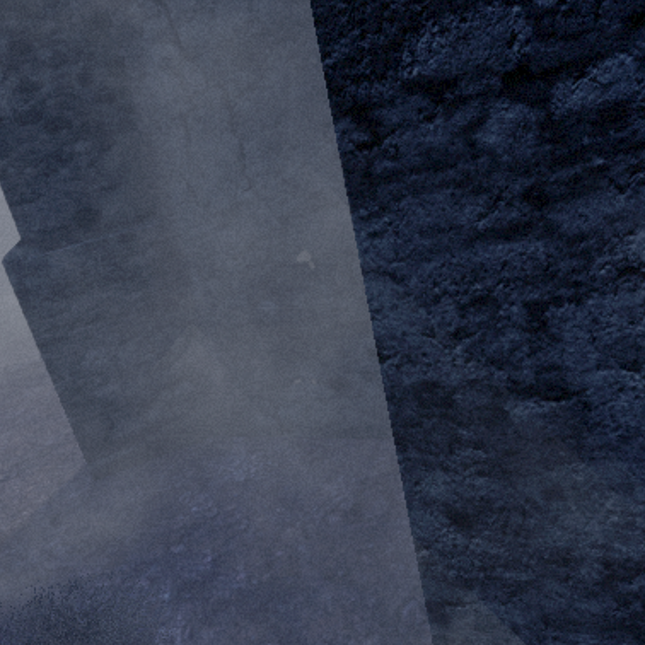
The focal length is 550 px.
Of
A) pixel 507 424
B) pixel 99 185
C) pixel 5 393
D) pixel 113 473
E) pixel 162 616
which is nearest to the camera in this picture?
pixel 507 424

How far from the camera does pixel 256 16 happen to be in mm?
3957

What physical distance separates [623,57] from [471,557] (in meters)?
1.70

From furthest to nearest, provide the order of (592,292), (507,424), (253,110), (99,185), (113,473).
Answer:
(113,473), (99,185), (253,110), (507,424), (592,292)

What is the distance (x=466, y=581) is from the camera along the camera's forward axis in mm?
2170

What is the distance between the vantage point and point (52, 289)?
4.60 metres

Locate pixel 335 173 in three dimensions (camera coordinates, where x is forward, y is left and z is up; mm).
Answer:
(4223, -81, 1150)

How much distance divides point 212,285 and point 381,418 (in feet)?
6.35

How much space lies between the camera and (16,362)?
9.40 m

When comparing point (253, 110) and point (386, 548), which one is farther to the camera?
point (253, 110)

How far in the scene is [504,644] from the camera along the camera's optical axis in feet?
7.34

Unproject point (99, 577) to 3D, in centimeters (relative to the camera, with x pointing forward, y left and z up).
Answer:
(391, 166, -189)

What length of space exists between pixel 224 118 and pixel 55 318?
7.51 feet

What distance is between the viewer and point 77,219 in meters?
4.57

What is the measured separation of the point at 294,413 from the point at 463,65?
13.3ft

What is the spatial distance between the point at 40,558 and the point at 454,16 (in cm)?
468

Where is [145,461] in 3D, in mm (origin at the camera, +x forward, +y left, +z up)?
(5344, 1789, -1396)

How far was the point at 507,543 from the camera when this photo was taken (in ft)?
6.74

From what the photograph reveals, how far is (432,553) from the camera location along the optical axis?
2167 mm

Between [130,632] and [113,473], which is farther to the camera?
[113,473]

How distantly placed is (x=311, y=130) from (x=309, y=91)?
28 centimetres

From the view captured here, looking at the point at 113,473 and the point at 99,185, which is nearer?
the point at 99,185

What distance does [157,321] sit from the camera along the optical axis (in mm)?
5012
